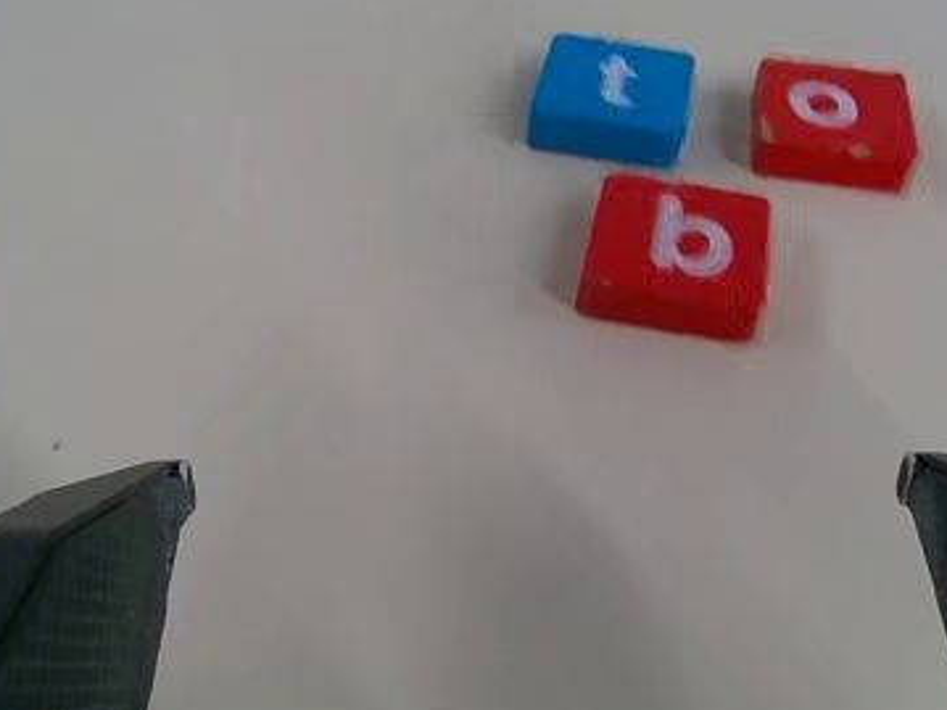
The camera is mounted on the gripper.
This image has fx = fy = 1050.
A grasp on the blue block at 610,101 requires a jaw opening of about 3.0 cm.
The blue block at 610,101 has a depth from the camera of 20.2 cm.
